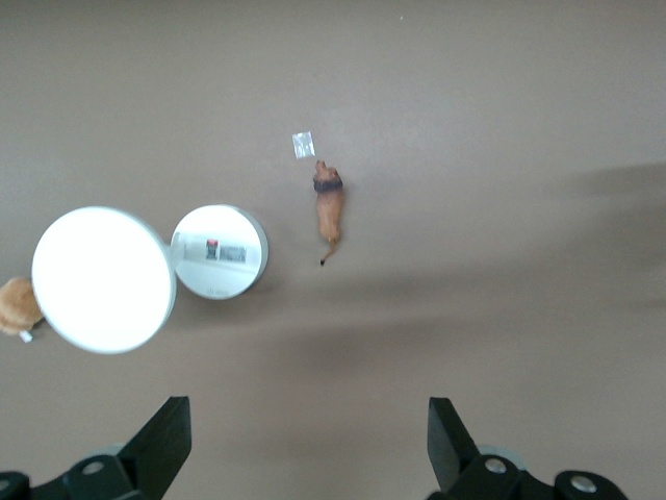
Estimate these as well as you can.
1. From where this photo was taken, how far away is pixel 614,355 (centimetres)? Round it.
53 cm
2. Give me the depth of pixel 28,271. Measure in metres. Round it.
0.56 m
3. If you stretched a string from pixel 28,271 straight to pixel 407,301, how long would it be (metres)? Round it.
0.53 m
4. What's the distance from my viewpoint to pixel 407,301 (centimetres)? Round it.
53 cm
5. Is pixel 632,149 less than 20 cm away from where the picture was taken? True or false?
false
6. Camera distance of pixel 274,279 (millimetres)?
539 mm
